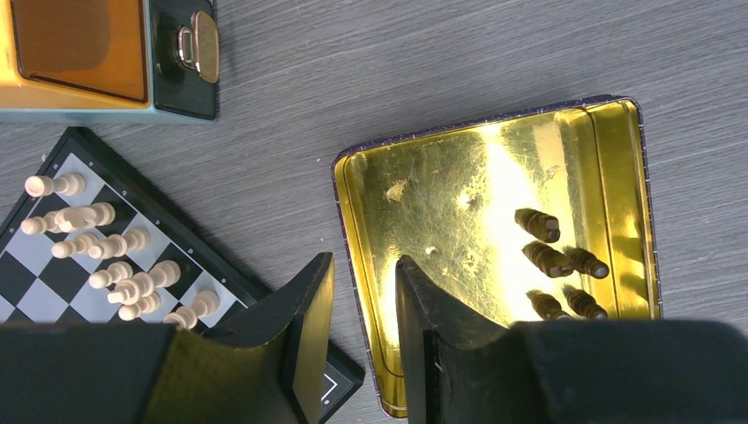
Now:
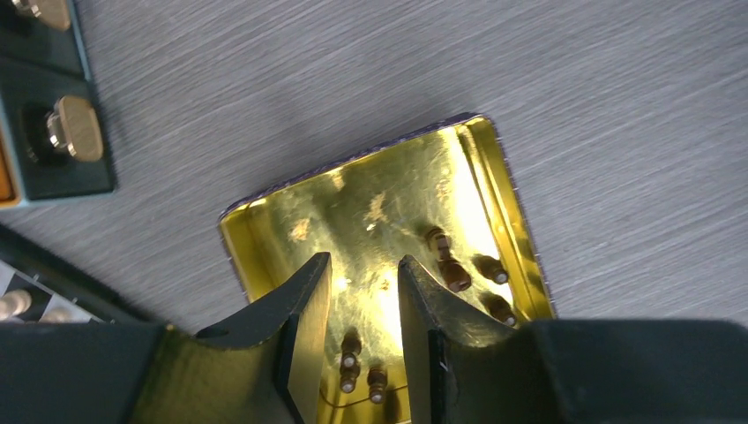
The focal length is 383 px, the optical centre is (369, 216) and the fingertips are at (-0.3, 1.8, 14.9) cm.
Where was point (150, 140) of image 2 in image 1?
[259, 74]
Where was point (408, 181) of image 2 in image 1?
[516, 159]
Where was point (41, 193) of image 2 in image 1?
[164, 103]
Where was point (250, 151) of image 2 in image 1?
[358, 102]
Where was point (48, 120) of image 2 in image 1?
[180, 33]
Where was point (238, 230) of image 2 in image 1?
[342, 177]
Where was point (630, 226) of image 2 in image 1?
[736, 245]
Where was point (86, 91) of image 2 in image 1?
[210, 13]
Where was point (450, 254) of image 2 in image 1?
[545, 240]
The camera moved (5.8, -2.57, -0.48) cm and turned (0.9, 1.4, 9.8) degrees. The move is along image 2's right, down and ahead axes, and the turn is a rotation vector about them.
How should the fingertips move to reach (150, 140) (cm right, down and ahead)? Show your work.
In image 1: (259, 74)
Lens distortion: small
Without the rotation = (259, 74) rotated by (-0.9, -1.4, -9.8) degrees = (227, 101)
Shift in x = 227 − 150 = 77 px
Pixels from centre = 227 − 369 = -142 px
Depth = (focal length × move right − pixels from centre × move ahead) ÷ shift = (383 × 5.8 − (-142) × (-0.48)) ÷ 77 = (2221.4 − 68.16) ÷ 77 = 2153.24 ÷ 77 = 28.0 cm
Right of the camera ≈ -16.2 cm
Down from the camera ≈ -5.6 cm
From the fingertips = (right, down, depth) − fingertips = (-16.2, -5.6, 28.0) − (-0.3, 1.8, 14.9) = (-15.9, -7.4, 13.1) cm
Would the fingertips close on that exact spot? no
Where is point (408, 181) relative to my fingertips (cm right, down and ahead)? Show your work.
In image 1: (516, 159)
Lens distortion: small
Without the rotation = (516, 159) rotated by (-0.9, -1.4, -9.8) degrees = (494, 142)
Shift in x = 494 − 408 = 86 px
Pixels from centre = 494 − 369 = 125 px
Depth = (focal length × move right − pixels from centre × move ahead) ÷ shift = (383 × 5.8 − 125 × (-0.48)) ÷ 86 = (2221.4 − (-60)) ÷ 86 = 2281.4 ÷ 86 = 26.5 cm
Right of the camera = (x − centre x) × depth ÷ focal length = (408 − 369) × 26.5 ÷ 383 = 2.7 cm
Down from the camera = (y − centre y) × depth ÷ focal length = (181 − 216) × 26.5 ÷ 383 = -2.4 cm
From the fingertips = (right, down, depth) − fingertips = (2.7, -2.4, 26.5) − (-0.3, 1.8, 14.9) = (3.0, -4.2, 11.6) cm
Would the fingertips close on that exact spot? no
